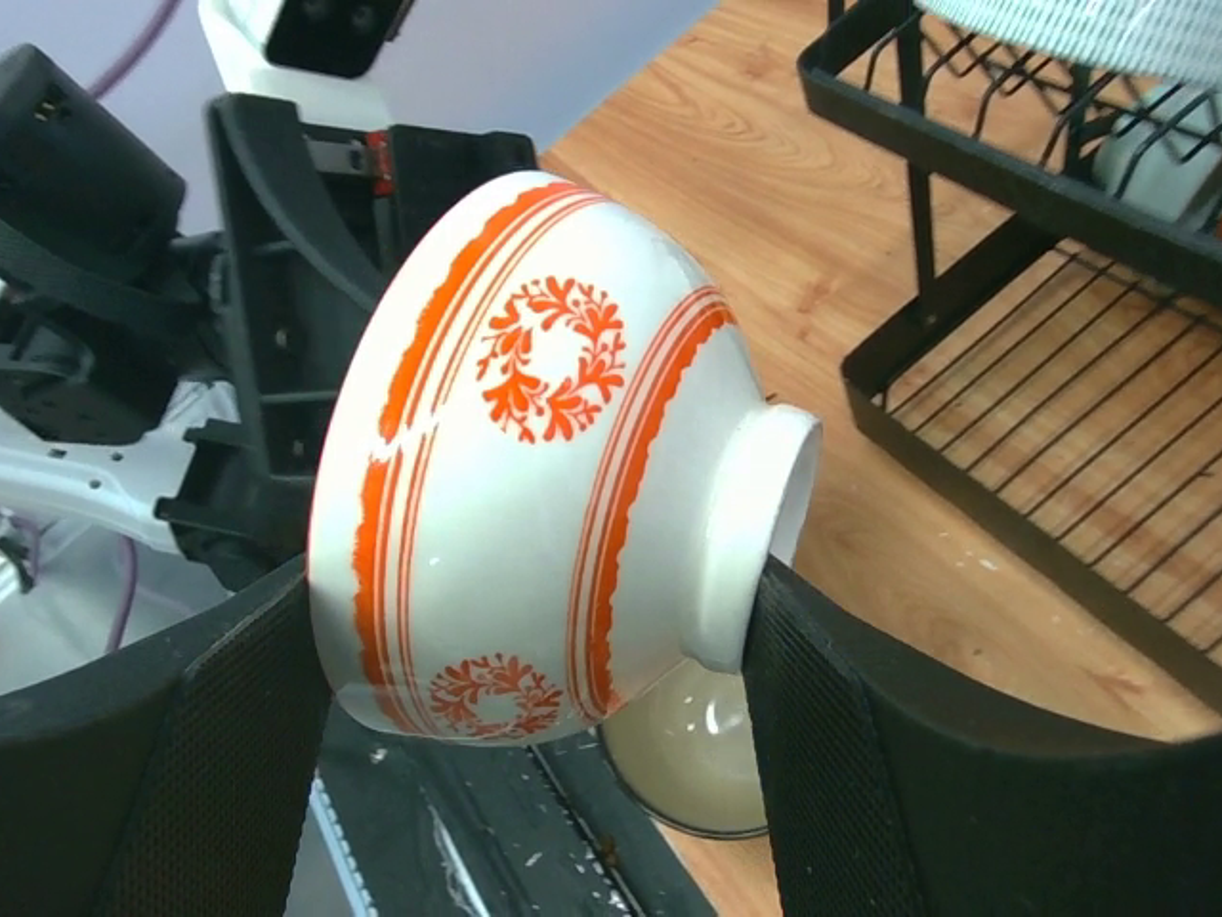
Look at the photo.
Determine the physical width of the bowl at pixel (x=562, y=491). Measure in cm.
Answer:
6.8
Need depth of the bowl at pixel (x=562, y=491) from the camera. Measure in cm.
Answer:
11.5
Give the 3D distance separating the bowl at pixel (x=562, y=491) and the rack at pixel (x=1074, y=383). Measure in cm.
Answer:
42.3
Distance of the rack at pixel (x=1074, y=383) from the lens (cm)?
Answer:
43.8
